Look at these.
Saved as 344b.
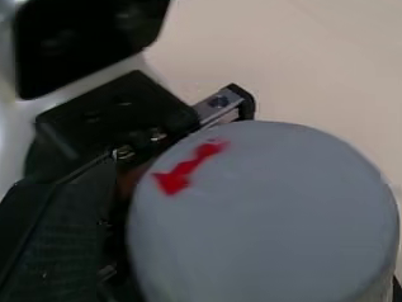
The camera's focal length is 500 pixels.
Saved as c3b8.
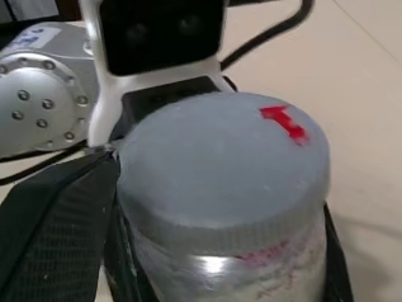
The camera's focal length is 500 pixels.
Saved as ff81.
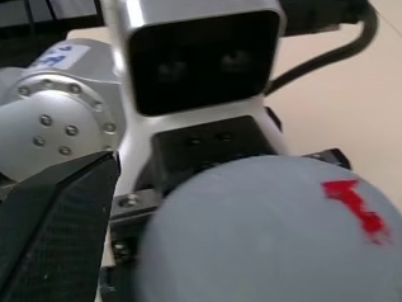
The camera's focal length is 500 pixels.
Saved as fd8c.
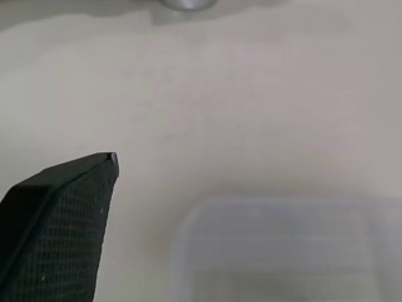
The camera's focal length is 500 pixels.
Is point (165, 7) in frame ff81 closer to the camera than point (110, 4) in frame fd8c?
yes
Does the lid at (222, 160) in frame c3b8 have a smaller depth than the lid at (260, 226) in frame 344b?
no
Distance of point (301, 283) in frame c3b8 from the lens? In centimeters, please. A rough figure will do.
11
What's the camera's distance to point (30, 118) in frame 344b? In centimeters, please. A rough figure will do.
14
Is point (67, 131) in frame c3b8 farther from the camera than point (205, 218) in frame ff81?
yes
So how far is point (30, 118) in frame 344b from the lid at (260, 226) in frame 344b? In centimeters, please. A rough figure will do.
8
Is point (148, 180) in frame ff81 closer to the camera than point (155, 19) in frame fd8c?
yes
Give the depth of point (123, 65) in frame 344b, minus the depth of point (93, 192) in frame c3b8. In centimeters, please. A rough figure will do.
5
